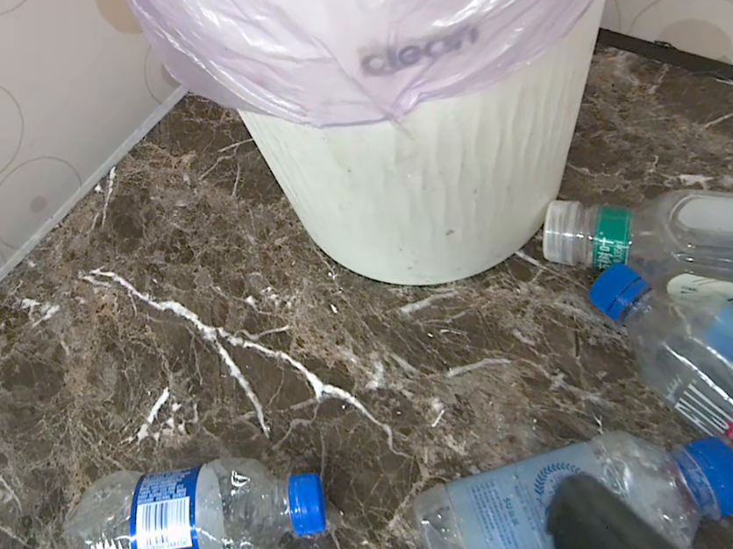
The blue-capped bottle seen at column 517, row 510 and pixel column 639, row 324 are 0.129 m apart.
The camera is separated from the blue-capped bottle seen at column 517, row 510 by 0.332 m.
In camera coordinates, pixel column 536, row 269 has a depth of 0.450 m.
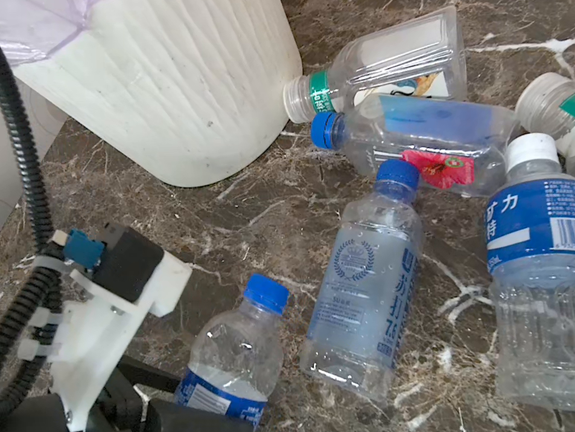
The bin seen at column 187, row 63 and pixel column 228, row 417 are 0.238 m apart.
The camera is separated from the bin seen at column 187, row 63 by 0.316 m.
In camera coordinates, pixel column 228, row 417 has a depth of 0.235 m.
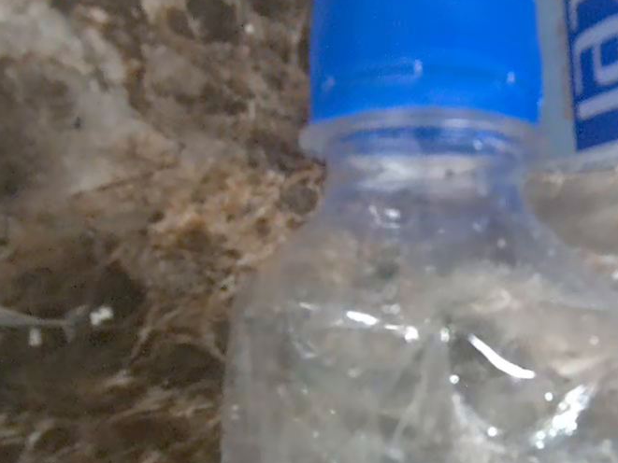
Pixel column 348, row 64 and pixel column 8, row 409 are 0.069 m apart.
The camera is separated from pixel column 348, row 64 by 0.076 m.
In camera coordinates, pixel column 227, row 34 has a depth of 0.107 m.
